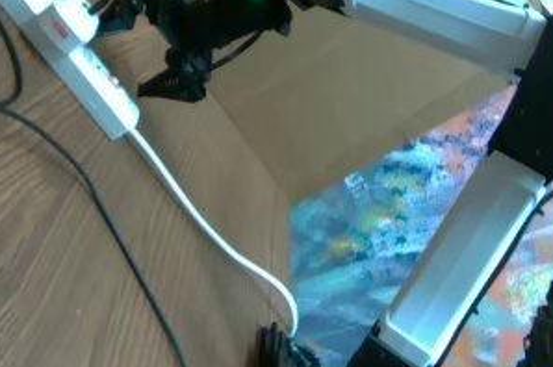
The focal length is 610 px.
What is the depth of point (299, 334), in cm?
122.6
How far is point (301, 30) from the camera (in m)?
0.991
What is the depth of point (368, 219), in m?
1.128
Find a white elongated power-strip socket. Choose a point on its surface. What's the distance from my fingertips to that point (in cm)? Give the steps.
Where the fingertips would meet: at (249, 323), depth ~ 9.5 cm
White elongated power-strip socket: at (54, 19), depth ~ 57.7 cm
Forward = object depth - fingertip depth = 57.7 - 9.5 = 48.2 cm
Right of the fingertips ~ -19.2 cm
Down from the fingertips ~ -12.1 cm
Distance = sqrt(forward**2 + right**2 + down**2) = sqrt(48.2**2 + (-19.2)**2 + (-12.1)**2) = 53.3 cm
